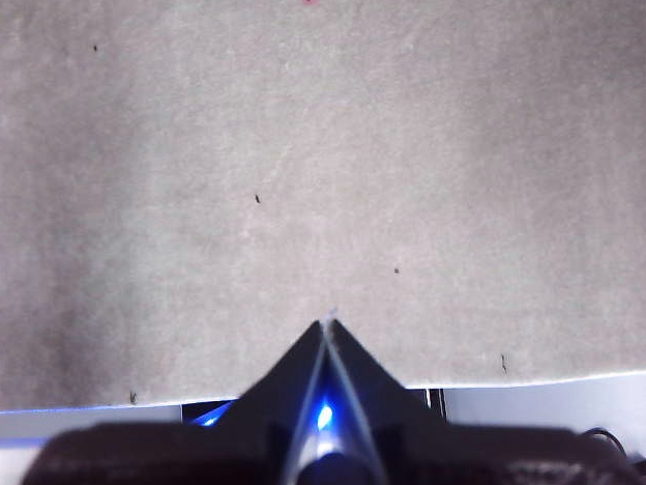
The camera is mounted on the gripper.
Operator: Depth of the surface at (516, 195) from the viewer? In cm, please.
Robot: 28 cm, roughly.
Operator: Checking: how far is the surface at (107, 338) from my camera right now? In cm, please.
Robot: The depth is 33 cm.
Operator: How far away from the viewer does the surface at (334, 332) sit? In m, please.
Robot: Approximately 0.12 m.
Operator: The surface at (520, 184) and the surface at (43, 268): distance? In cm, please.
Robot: It comes to 33 cm.
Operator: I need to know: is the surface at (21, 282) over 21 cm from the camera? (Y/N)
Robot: Y
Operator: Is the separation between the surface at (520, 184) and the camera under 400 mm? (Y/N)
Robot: Y
